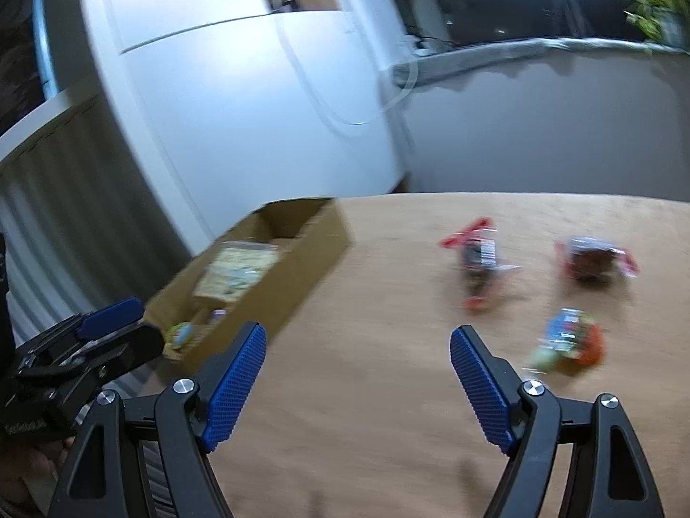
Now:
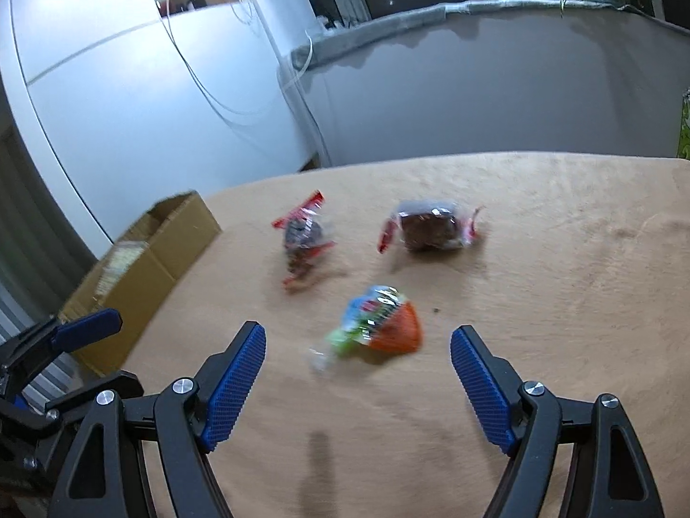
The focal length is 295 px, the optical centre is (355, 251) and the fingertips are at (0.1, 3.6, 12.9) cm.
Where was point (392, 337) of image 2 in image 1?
[589, 353]
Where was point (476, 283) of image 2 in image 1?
[628, 309]
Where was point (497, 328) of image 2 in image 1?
[647, 344]
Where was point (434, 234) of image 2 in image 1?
[602, 266]
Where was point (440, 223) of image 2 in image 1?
[609, 258]
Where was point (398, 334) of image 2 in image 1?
[592, 350]
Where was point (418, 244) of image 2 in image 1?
[587, 274]
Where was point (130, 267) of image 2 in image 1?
[265, 271]
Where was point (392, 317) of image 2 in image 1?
[588, 336]
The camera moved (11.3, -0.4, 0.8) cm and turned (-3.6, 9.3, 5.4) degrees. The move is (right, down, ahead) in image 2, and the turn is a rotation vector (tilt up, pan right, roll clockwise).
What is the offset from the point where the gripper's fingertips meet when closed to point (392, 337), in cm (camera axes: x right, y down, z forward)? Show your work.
Match in image 1: (589, 353)
Lens distortion: too large to triangulate
Depth ≈ 15.9 cm
Right of the camera ≈ 2.0 cm
Down from the camera ≈ 4.8 cm
From the fingertips = (right, down, depth) - fingertips = (2.0, 4.8, 15.9) - (0.1, 3.6, 12.9) = (1.9, 1.2, 3.0) cm
Between the fingers? no
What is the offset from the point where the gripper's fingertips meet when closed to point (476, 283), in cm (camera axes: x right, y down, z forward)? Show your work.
Match in image 1: (628, 309)
Lens distortion: too large to triangulate
Depth ≈ 17.9 cm
Right of the camera ≈ 7.8 cm
Down from the camera ≈ 2.1 cm
From the fingertips = (right, down, depth) - fingertips = (7.8, 2.1, 17.9) - (0.1, 3.6, 12.9) = (7.7, -1.5, 5.0) cm
Between the fingers? no
